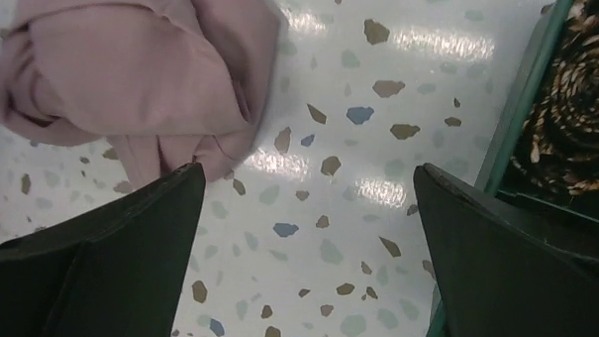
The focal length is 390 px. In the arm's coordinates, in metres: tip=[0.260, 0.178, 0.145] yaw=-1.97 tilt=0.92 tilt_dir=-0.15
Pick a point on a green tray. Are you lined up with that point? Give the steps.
Green tray: pixel (537, 56)
Where the gripper would land if it went straight down: (366, 150)
Offset right in the picture ≈ 0.087 m
Offset up in the picture ≈ 0.046 m
Picture right, in the arm's axes = (cos(yaw), sin(yaw)) = (cos(-1.97), sin(-1.97)) = (-0.389, -0.921)
Picture up, in the arm's axes = (-sin(yaw), cos(yaw)) = (0.921, -0.389)
Move = offset right × picture right + offset up × picture up = 0.087 × (-0.389, -0.921) + 0.046 × (0.921, -0.389) = (0.009, -0.098) m
Goal = tip + move = (0.260, 0.178) + (0.009, -0.098) = (0.269, 0.080) m
Distance to move = √(0.009² + (-0.098)²) = 0.098 m
Lined up (within 0.02 m)? 0.098 ≥ 0.02, so no
